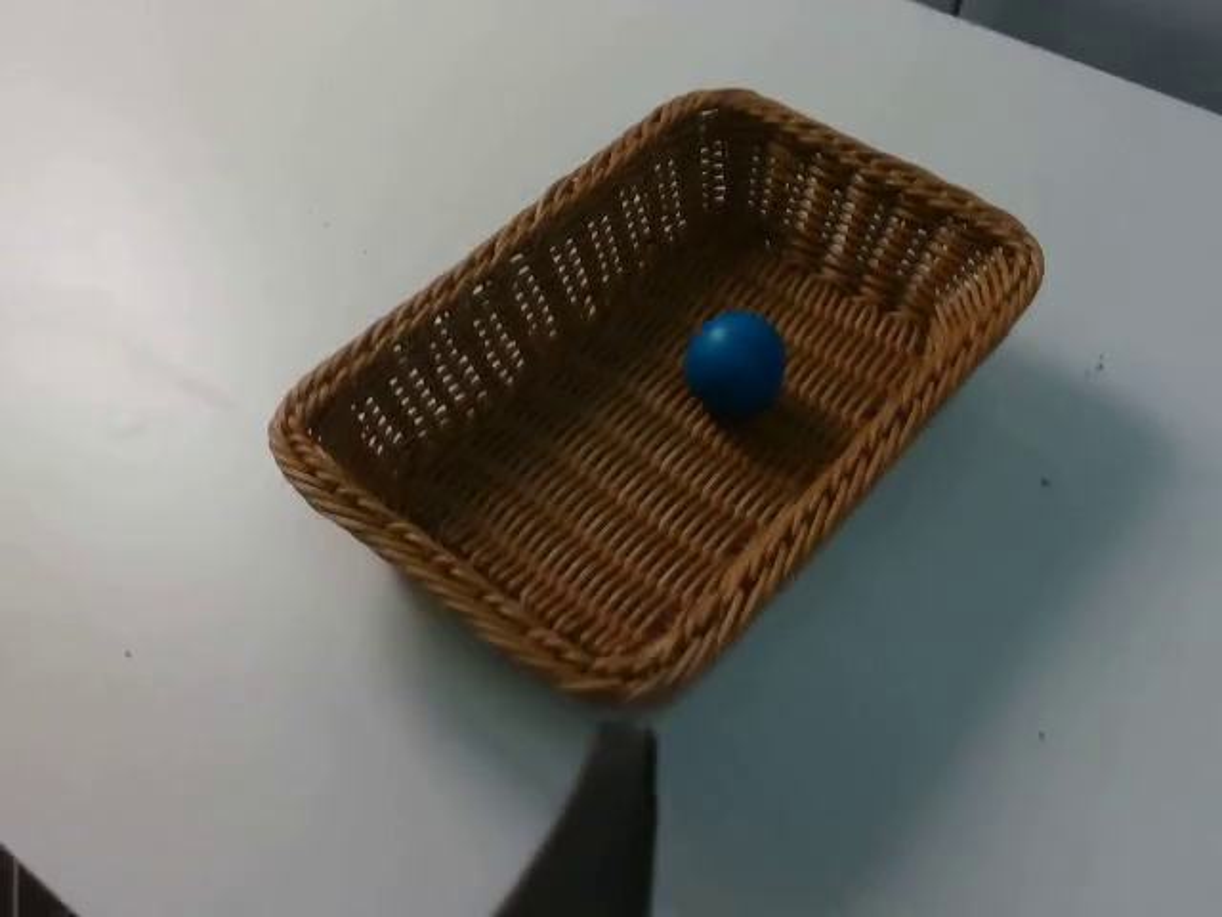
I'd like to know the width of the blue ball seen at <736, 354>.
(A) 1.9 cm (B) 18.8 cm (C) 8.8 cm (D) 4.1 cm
(D)
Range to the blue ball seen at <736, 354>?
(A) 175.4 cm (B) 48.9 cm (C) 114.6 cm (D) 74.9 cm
(B)
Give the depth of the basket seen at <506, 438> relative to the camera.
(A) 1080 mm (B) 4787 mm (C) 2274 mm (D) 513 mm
(D)
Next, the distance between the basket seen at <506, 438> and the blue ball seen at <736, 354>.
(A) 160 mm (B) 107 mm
(B)
